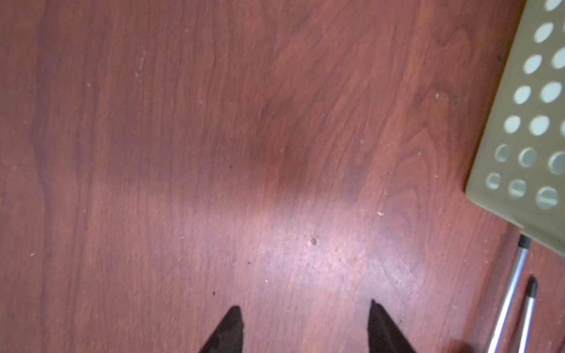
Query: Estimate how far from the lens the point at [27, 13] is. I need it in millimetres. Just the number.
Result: 137
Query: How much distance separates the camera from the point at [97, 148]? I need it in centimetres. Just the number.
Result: 15.2
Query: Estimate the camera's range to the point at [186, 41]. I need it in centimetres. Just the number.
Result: 14.0
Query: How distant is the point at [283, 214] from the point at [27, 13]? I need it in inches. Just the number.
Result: 6.2
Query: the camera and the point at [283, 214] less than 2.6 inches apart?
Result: No.
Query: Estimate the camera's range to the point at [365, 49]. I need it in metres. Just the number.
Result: 0.141
